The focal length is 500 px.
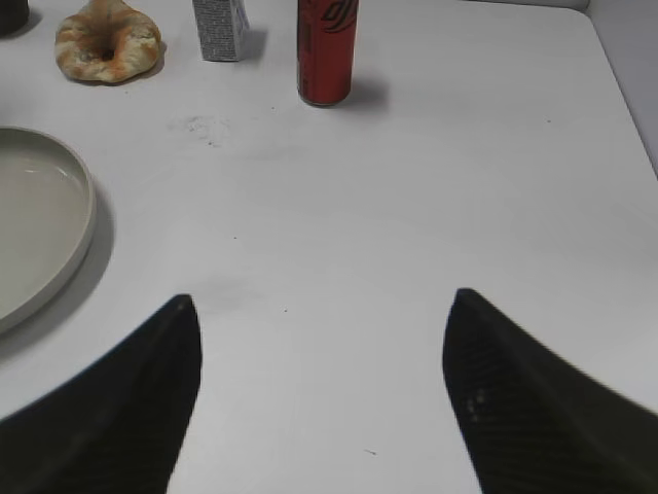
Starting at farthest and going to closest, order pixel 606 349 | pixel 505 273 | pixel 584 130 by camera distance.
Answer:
pixel 584 130 > pixel 505 273 > pixel 606 349

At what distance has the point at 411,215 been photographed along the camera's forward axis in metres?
0.433

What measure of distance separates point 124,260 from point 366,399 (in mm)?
225

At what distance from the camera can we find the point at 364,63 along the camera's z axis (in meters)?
0.575

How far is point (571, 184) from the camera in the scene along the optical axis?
448 mm

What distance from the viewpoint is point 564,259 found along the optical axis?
15.71 inches

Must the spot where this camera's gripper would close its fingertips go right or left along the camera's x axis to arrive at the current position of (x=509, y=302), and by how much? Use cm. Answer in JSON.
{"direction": "right", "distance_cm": 13.4}

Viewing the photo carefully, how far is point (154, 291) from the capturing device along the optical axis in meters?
0.397

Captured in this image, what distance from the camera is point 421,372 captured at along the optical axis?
34.9 cm

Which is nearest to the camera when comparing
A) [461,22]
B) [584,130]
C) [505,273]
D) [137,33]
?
[505,273]

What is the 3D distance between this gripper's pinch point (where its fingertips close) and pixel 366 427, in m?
0.234

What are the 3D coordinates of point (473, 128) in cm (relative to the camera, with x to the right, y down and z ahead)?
(14.1, -9.9, 50.1)

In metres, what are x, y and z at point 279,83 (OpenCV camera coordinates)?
(-0.057, -0.159, 0.557)

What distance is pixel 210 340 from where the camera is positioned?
372 millimetres

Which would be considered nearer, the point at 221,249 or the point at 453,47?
the point at 221,249

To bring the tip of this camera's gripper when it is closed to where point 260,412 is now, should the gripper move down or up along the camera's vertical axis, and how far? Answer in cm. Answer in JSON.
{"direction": "down", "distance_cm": 9.7}

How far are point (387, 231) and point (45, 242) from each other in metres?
0.281

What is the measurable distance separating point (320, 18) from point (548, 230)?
0.891 ft

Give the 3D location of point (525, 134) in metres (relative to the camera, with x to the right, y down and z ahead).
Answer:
(0.188, -0.091, 0.491)

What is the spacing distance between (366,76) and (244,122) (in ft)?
0.486

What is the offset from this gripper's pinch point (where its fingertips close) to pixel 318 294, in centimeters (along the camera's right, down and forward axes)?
(-0.9, 2.6, 26.9)

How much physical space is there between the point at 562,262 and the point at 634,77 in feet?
0.827

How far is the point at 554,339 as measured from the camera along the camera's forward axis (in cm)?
35.8

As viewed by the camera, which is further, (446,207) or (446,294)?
(446,207)

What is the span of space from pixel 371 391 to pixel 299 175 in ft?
0.692

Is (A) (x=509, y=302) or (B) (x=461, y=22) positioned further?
(B) (x=461, y=22)

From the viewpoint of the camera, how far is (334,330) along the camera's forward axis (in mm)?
371
